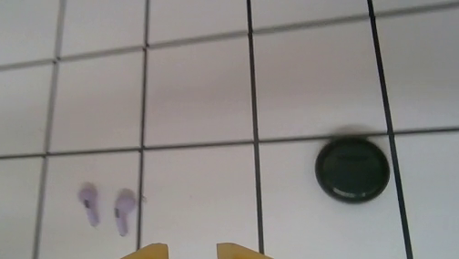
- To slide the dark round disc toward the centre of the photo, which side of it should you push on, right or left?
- Right
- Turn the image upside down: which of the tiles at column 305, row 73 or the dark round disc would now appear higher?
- The dark round disc
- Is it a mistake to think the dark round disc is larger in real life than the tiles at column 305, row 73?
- Yes
